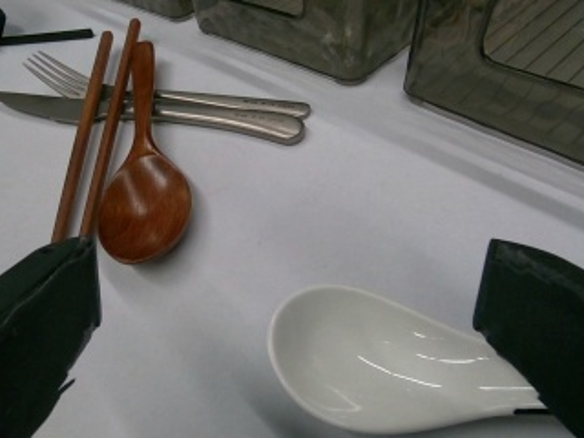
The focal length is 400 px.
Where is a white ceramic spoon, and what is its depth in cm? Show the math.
Pixel: (387, 373)
Edge pixels: (270, 325), (489, 415)
Apparent size = √((489 − 270)² + (415 − 325)²) = 237 px
True size ≈ 6.4 cm
Distance from the camera = focal length × true size ÷ apparent size = 400 × 6.4 ÷ 237 = 10.8 cm
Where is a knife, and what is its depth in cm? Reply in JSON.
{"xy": [274, 126], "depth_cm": 20.5}
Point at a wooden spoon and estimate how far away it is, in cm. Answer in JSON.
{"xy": [145, 208], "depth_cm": 16.8}
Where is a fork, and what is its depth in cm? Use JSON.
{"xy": [64, 79], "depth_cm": 28.9}
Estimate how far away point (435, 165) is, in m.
0.176
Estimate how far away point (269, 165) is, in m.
0.193
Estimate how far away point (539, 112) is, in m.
0.160
